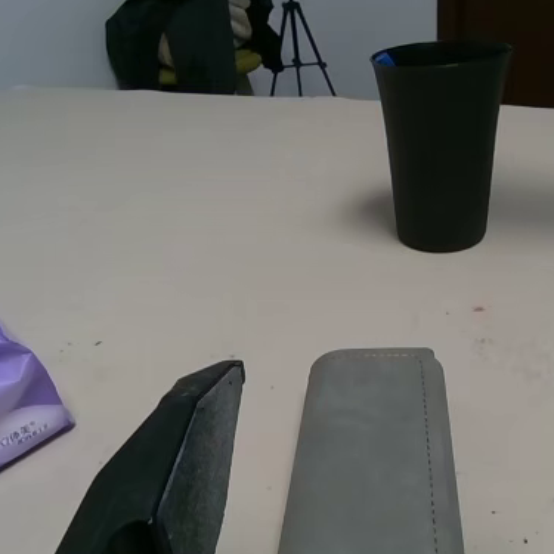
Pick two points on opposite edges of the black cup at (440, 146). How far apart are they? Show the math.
True span ≈ 13.3 cm
Opposite edges: (440, 42), (440, 251)
Apparent span = 251 − 42 = 209 px
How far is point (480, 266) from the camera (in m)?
0.354
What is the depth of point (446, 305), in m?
0.322
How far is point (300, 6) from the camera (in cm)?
220.6
